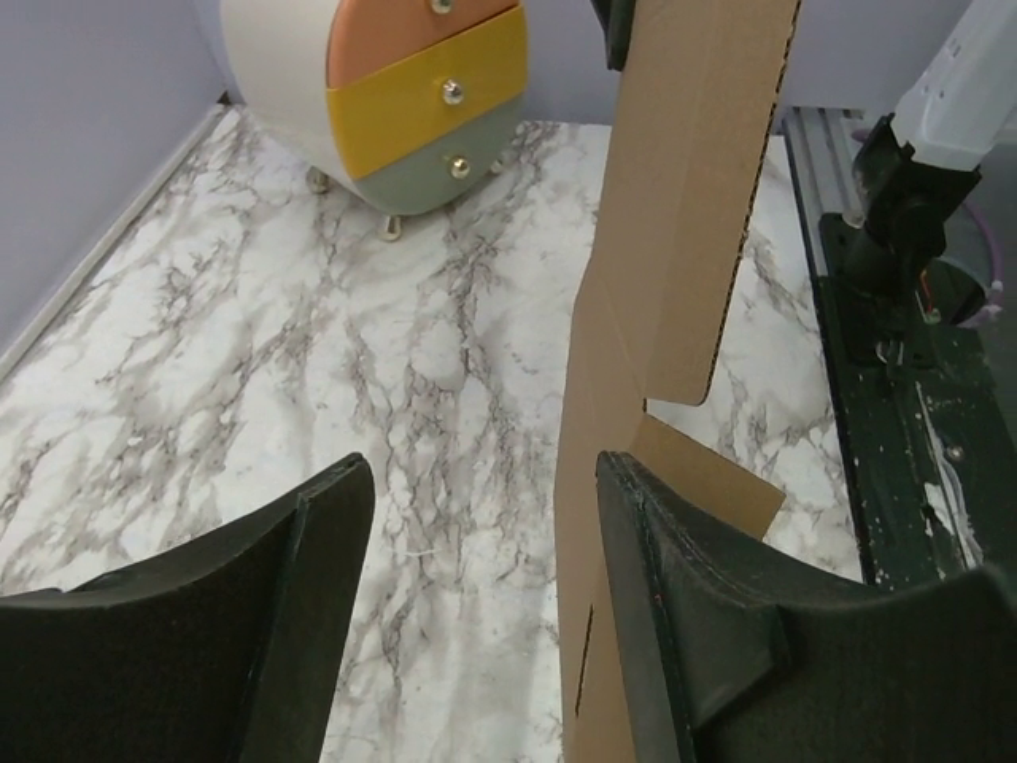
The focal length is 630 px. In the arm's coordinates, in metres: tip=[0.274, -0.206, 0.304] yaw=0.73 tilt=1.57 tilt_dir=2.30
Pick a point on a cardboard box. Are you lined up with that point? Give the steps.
Cardboard box: at (704, 70)
Going straight down, the gripper lands at: (529, 727)
Error right in the picture ≈ 0.050 m
Error up in the picture ≈ 0.047 m
Picture right, in the arm's axes = (cos(yaw), sin(yaw)) = (cos(0.73), sin(0.73)) = (0.745, 0.667)
Picture up, in the arm's axes = (-sin(yaw), cos(yaw)) = (-0.667, 0.745)
Move = error right × picture right + error up × picture up = 0.050 × (0.745, 0.667) + 0.047 × (-0.667, 0.745) = (0.006, 0.068) m
Target = tip + move = (0.274, -0.206) + (0.006, 0.068) = (0.280, -0.138) m
Length of the move = √(0.006² + 0.068²) = 0.068 m
Lined up (within 0.02 m)? 0.068 ≥ 0.02, so no
